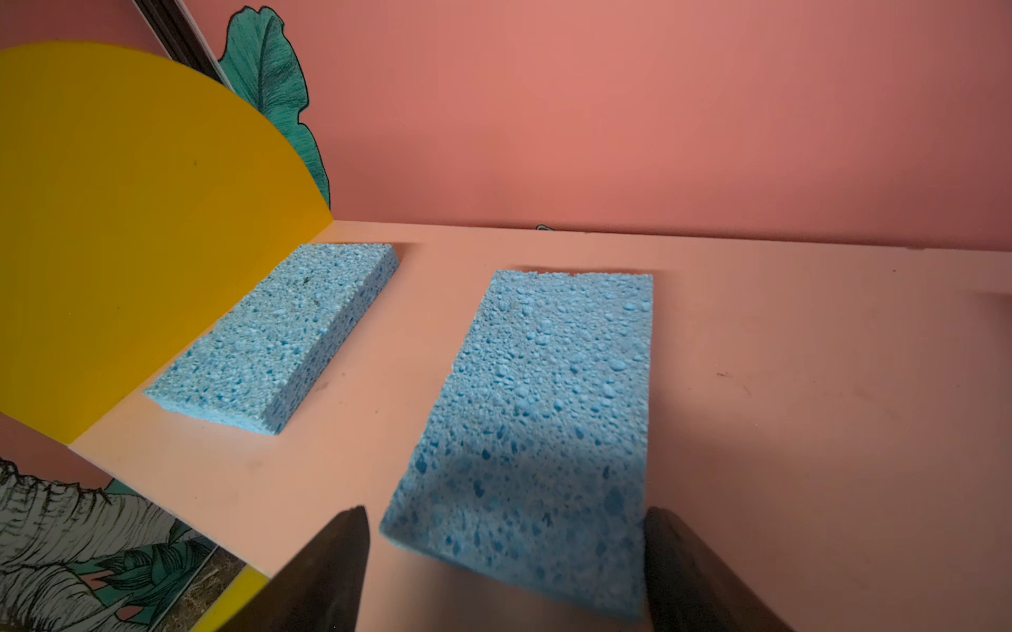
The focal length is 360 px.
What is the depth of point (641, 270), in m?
0.181
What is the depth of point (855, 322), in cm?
13.7
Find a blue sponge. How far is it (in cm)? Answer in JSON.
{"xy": [518, 496], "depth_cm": 10.3}
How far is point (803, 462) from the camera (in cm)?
10.8
